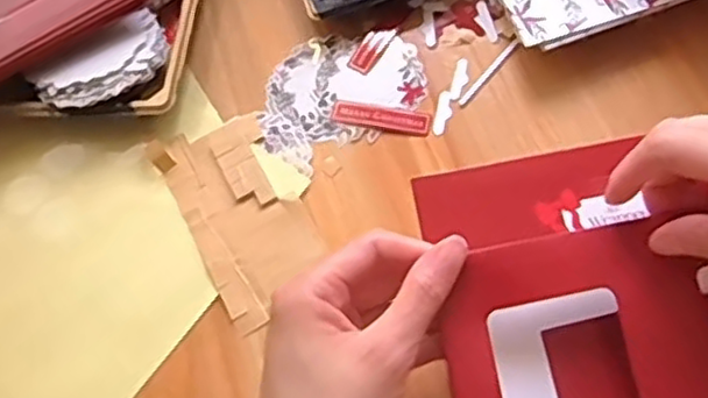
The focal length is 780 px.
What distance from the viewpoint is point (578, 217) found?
371 mm

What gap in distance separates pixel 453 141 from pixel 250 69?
0.139 meters

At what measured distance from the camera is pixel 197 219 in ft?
1.503

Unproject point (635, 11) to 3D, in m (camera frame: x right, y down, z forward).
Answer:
(0.169, -0.113, 0.442)

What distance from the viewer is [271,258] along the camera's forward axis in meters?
0.442

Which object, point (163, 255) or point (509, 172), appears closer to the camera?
point (509, 172)

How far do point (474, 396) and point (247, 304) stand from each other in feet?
0.476

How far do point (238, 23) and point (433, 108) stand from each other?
0.475 ft

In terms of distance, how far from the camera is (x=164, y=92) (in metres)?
0.474

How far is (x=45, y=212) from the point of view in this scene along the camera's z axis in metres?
0.479

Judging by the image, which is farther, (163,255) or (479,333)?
(163,255)

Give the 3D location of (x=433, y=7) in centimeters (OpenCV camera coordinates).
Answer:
(5.2, -12.4, 49.1)

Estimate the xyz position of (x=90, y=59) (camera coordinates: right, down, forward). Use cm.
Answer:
(-15.4, -8.4, 48.1)

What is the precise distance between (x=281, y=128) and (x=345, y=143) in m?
0.040

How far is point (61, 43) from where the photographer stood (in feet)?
1.607

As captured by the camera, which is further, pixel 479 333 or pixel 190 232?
pixel 190 232

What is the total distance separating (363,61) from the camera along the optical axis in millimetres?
484

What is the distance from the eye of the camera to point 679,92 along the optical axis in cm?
43.8

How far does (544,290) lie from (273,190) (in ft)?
0.578

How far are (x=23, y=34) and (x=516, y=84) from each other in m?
0.298

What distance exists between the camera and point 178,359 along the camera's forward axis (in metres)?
0.431
